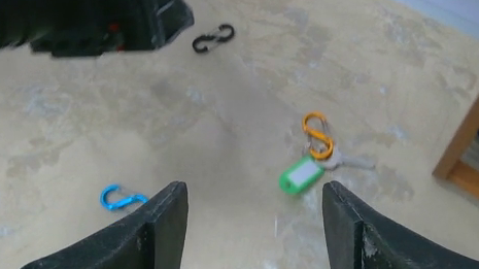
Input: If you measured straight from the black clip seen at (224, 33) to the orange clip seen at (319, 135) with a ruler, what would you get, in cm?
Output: 17.2 centimeters.
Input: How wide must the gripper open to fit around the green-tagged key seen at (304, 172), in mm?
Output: 23 millimeters.
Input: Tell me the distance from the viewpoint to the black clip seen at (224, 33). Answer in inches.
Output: 18.1 inches.
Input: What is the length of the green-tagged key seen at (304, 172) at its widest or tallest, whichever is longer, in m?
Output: 0.038 meters.
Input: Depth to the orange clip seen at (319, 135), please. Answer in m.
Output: 0.379 meters.
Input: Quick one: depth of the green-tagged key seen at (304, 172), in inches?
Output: 14.2 inches.
